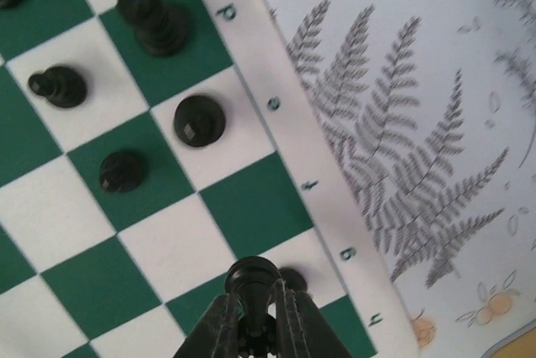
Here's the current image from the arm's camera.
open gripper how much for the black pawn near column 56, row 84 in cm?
1.4 centimeters.
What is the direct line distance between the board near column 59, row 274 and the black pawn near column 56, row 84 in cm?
7.8 centimeters.
